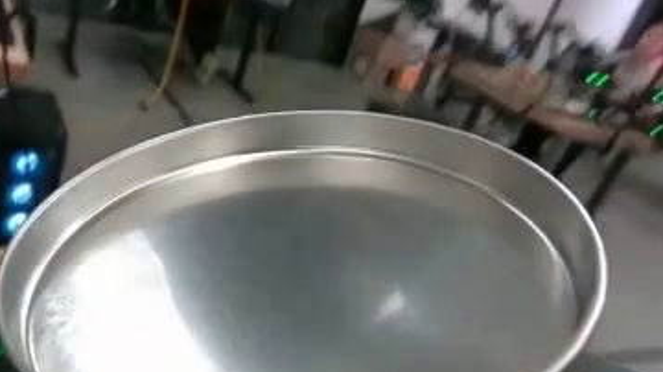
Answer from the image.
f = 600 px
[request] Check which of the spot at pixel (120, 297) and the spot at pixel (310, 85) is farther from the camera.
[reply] The spot at pixel (310, 85).
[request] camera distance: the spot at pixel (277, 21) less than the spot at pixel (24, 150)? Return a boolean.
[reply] False
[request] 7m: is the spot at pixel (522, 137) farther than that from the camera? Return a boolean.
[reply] False
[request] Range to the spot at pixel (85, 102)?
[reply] ~3.54m.
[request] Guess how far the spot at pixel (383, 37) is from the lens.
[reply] ~5.35m.
